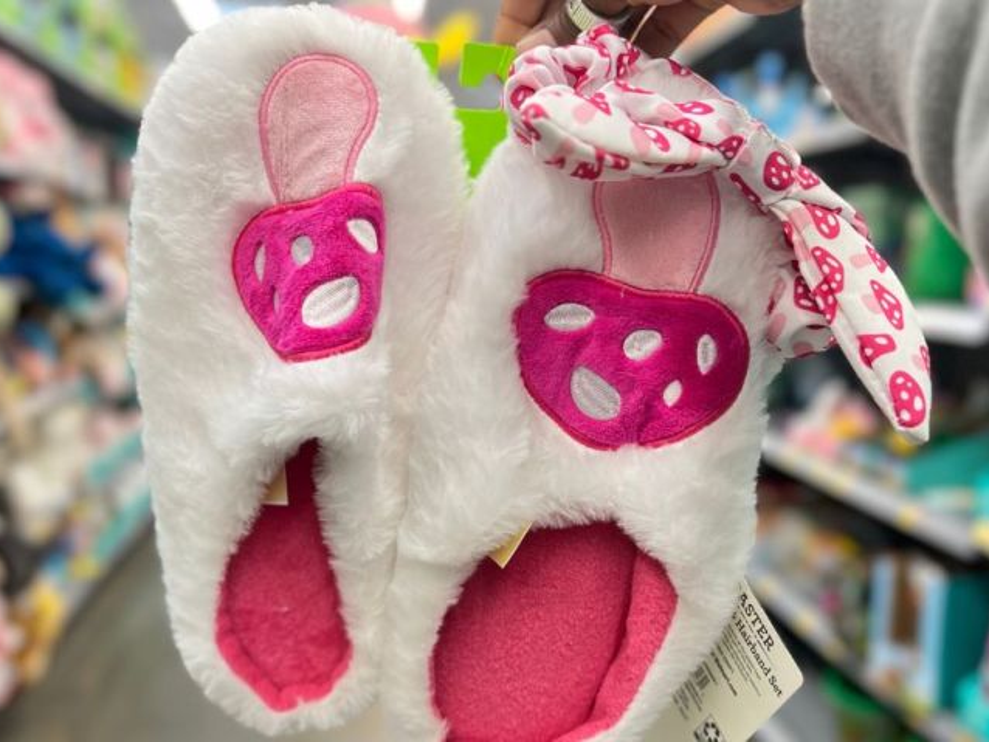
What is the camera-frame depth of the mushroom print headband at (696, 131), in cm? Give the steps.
Opposite edges: (514, 59), (931, 393)
Physical span across the line of sight ≈ 24.6 cm
Apparent span = sqrt((931 - 514)^2 + (393 - 59)^2) = 534 px
Focal length ≈ 870 px
Distance from the camera = focal length * physical span / apparent span = 870 * 24.6 / 534 = 40.1 cm
